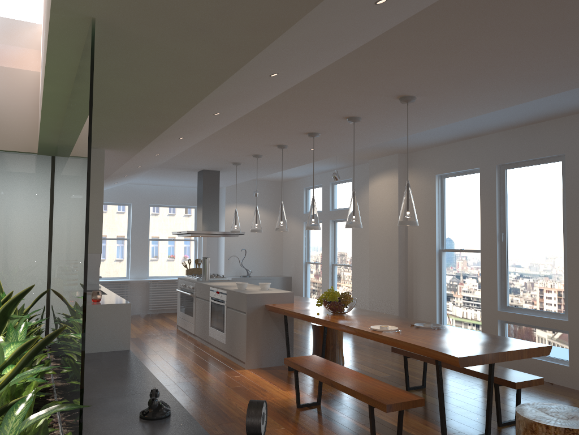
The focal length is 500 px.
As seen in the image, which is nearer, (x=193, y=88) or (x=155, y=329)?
(x=193, y=88)

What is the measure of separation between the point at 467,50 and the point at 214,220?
541 centimetres

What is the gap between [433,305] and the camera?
6645 mm

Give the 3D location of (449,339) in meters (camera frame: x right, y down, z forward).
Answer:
(1.17, 0.89, 3.66)

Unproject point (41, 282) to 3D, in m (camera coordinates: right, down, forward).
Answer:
(-2.50, 0.65, 5.05)

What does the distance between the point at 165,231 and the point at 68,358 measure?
787cm

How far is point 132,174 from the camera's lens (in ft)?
24.9

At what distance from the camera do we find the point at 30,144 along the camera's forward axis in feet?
16.3

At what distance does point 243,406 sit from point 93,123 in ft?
8.56

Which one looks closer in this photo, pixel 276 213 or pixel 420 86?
pixel 420 86

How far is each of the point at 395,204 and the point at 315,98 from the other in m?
3.63

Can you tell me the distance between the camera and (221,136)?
17.5 ft

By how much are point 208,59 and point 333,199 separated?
22.1 ft

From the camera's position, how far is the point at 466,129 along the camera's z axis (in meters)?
5.71

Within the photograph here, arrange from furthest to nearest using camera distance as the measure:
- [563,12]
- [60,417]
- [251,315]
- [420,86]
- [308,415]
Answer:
1. [251,315]
2. [308,415]
3. [420,86]
4. [60,417]
5. [563,12]

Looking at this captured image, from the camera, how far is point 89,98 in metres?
1.97

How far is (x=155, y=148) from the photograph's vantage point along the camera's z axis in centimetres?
494

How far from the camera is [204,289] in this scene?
6.94 meters

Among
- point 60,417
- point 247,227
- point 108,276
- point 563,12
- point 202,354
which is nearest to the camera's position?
point 563,12

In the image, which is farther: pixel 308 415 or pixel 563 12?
pixel 308 415

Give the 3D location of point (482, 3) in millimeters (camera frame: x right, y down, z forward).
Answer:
(905, -1006, 2358)

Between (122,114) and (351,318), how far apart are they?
2.67m

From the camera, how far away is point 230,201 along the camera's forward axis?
10159 millimetres
